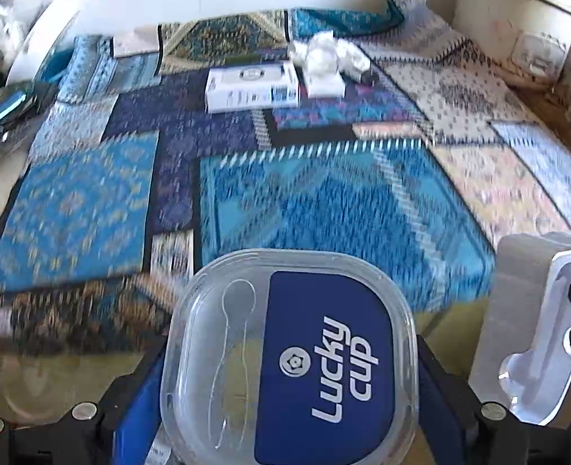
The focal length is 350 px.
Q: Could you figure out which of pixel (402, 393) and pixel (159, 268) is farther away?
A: Pixel (159, 268), by depth.
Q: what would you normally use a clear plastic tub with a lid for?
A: it's normally used for holding and storing food or other small things.
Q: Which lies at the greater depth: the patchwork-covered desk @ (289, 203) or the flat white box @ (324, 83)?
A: the flat white box
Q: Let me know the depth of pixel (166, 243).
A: Maybe 0.283 meters.
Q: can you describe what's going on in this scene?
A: a clear plastic container with a lucky cup label is right up close to the camera, between dark gripper parts. behind it is a surface covered in a patchwork-patterned cloth, with a small white box and a crumpled white item near the back. a pale grey or white object is partly visible at the right edge.
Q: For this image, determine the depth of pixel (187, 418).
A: 0.085 meters from the camera.
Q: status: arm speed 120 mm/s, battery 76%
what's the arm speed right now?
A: 120 mm/s
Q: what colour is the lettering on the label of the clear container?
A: the lettering is white.
